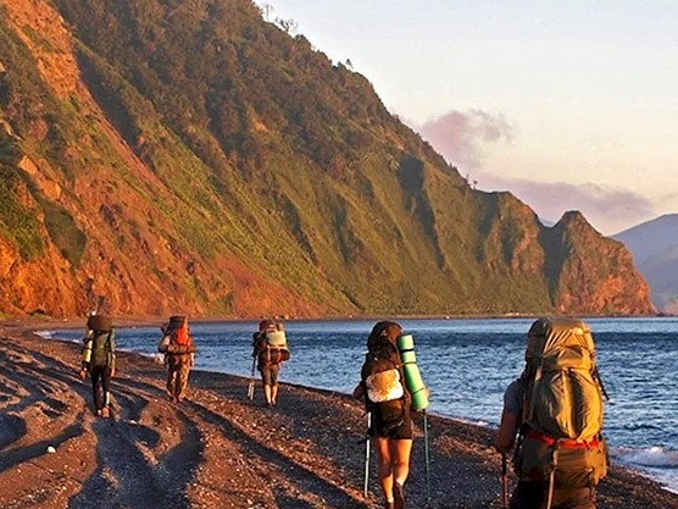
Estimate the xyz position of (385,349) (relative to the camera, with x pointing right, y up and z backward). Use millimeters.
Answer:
(514, -1041, -12642)

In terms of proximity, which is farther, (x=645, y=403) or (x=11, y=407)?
(x=645, y=403)

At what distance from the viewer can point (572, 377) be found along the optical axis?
724cm

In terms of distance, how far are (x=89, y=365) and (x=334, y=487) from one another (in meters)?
8.13

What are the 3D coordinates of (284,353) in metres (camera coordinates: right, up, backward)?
(-1.20, -2.21, -25.98)

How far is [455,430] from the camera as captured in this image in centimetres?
2543

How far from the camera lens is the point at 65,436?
18.7m

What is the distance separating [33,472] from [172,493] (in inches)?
77.7

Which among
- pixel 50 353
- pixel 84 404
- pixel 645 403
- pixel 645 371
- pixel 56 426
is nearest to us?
pixel 56 426

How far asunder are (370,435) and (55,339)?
168ft

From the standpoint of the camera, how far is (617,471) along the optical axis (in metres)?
20.0

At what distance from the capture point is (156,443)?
18.7 metres

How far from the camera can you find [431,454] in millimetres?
20072

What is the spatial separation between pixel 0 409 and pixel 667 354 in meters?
62.4

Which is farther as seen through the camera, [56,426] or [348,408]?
[348,408]

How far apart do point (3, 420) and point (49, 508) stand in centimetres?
888

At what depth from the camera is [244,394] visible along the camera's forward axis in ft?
108

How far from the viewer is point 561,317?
25.3 ft

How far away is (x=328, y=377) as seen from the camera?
1940 inches

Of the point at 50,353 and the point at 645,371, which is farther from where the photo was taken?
the point at 645,371

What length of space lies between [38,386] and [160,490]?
16.1 m

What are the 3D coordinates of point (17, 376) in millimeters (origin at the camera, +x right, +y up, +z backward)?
(-8639, -3325, -32166)

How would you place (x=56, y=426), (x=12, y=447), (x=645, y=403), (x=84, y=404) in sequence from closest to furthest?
1. (x=12, y=447)
2. (x=56, y=426)
3. (x=84, y=404)
4. (x=645, y=403)
